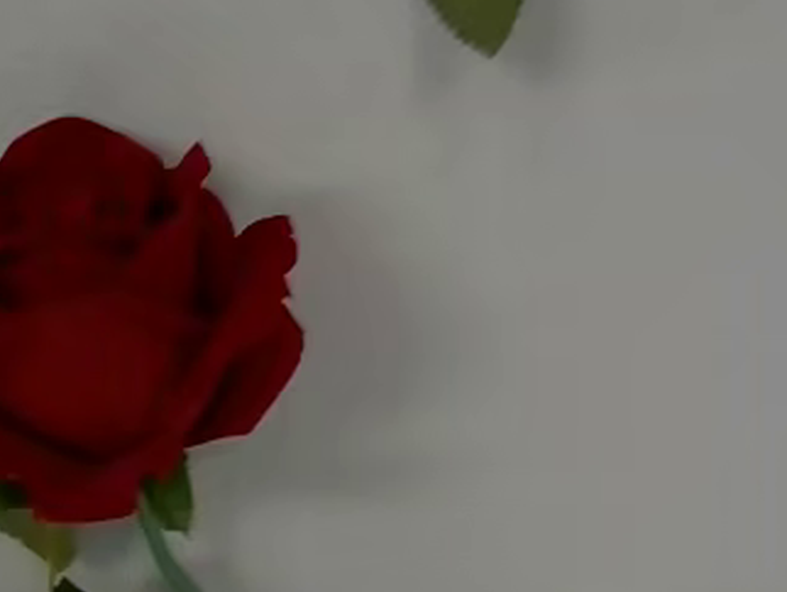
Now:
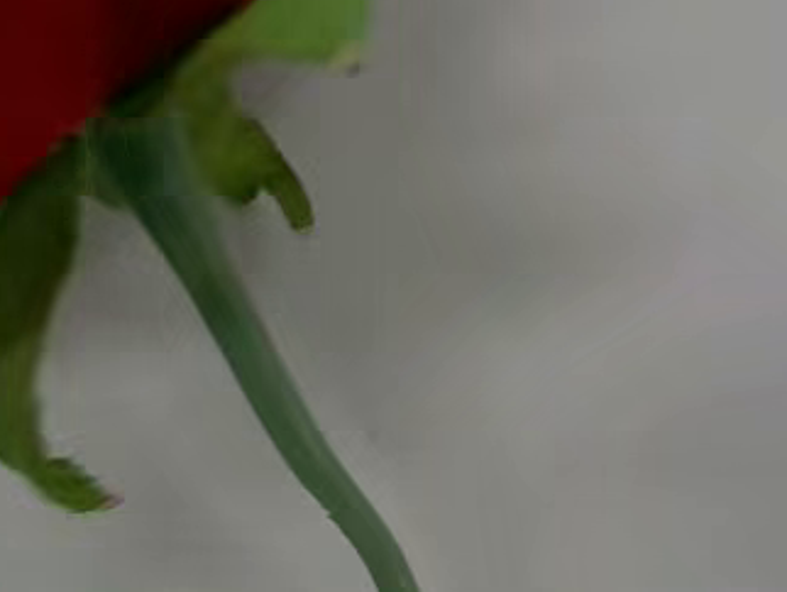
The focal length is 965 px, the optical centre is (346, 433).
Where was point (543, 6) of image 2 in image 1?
out of view
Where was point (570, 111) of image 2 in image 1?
out of view
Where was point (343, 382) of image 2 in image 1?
out of view
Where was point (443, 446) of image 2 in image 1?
out of view
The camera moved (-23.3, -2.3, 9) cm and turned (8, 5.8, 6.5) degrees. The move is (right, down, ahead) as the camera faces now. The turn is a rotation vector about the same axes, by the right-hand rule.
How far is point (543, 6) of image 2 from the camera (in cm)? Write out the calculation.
Same point in image 1: out of view, so can't triangulate
Depth ≈ 11.9 cm
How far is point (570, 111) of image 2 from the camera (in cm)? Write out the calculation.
Same point in image 1: out of view, so can't triangulate
Depth ≈ 12.2 cm
